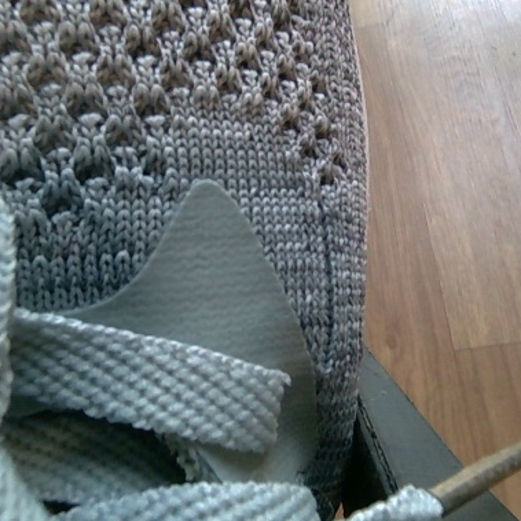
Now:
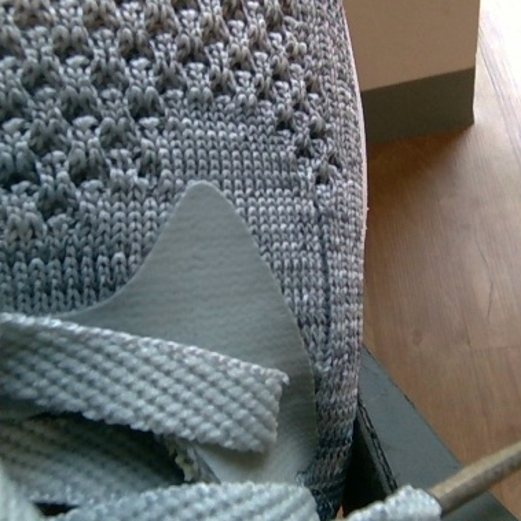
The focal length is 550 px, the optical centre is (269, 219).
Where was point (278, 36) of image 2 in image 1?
moved
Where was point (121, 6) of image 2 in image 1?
moved
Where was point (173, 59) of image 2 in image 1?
moved
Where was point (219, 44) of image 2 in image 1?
moved
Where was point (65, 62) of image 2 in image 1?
moved
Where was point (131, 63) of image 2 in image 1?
moved
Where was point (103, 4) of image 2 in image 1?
moved
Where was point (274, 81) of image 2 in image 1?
moved
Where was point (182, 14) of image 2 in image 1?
moved
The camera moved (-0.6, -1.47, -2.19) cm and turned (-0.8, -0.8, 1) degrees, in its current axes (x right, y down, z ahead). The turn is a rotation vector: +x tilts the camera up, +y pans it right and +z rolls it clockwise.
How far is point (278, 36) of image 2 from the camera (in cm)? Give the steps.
In image 1: it moved, so can't triangulate
Depth ≈ 8.7 cm
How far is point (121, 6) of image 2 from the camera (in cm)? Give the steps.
In image 1: it moved, so can't triangulate
Depth ≈ 7.8 cm
